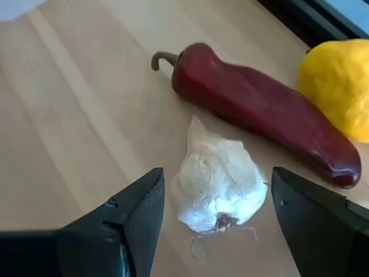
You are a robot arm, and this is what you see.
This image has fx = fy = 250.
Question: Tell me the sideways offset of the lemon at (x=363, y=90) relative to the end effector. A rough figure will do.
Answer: right: 7 cm

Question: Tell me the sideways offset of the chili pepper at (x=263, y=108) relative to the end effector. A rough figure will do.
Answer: right: 3 cm

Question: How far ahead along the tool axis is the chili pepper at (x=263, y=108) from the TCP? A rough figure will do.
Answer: about 4 cm

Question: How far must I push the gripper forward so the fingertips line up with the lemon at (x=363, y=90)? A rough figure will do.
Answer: about 3 cm

